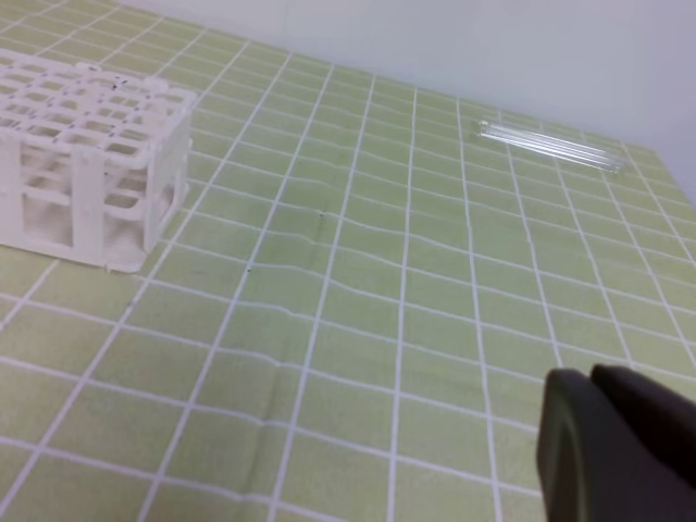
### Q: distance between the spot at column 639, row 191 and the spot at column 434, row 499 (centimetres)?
That's roughly 48.4 centimetres.

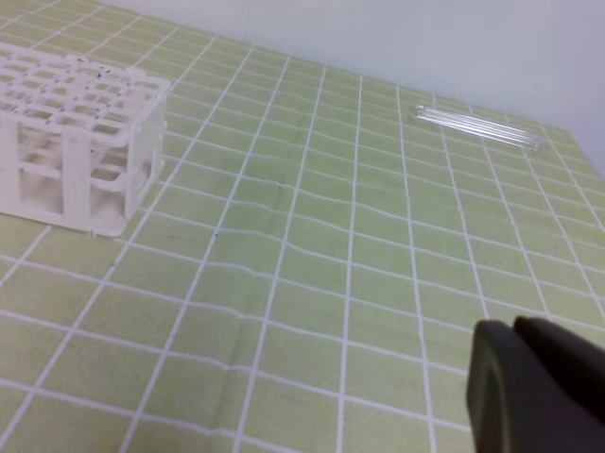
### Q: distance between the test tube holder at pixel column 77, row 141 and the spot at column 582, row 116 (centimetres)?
That's roughly 68.6 centimetres.

